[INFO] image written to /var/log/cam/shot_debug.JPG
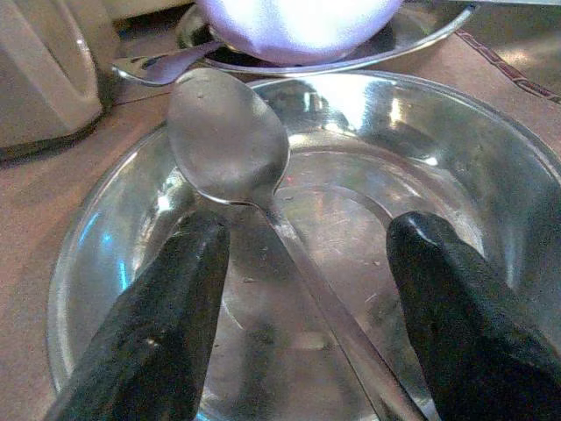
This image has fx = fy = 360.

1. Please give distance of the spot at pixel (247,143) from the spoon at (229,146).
about 0.8 cm
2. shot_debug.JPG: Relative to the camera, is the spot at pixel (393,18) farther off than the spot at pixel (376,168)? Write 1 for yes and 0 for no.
1
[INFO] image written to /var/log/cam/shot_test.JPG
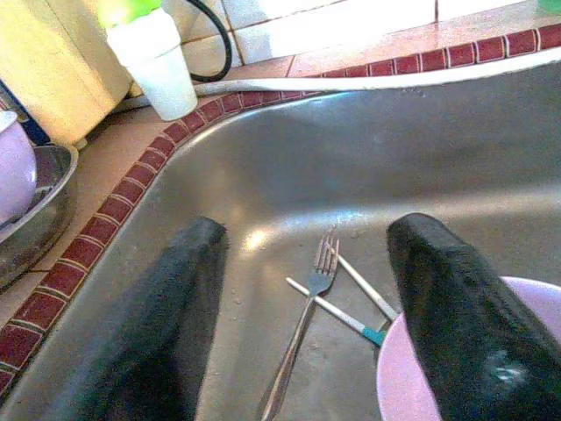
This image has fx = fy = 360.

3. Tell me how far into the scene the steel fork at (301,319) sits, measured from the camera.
about 30.5 cm
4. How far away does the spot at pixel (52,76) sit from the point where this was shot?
about 26.5 cm
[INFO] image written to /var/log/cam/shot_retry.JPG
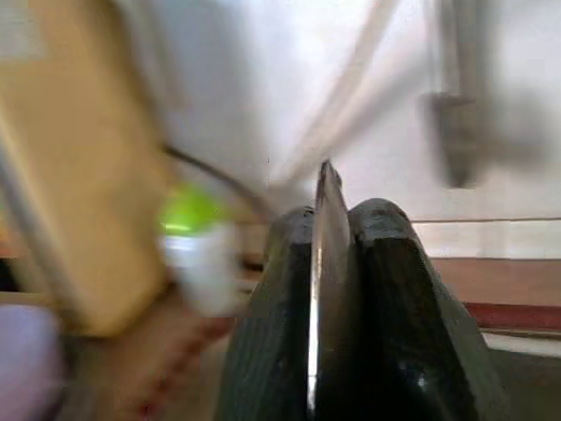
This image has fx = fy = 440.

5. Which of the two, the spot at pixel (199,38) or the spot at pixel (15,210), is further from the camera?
the spot at pixel (199,38)
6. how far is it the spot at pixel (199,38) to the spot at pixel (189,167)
about 12.3 cm
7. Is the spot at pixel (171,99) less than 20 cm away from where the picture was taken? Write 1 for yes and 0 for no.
0
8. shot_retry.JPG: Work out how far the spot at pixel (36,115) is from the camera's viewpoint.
about 29.6 cm
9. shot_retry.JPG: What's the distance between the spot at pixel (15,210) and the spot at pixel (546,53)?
about 38.9 cm
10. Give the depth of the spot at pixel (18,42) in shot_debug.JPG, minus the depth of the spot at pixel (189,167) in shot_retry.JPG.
-26.8 cm
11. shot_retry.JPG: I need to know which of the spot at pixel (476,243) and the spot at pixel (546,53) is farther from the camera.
the spot at pixel (476,243)
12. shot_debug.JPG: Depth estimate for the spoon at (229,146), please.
about 14.6 cm
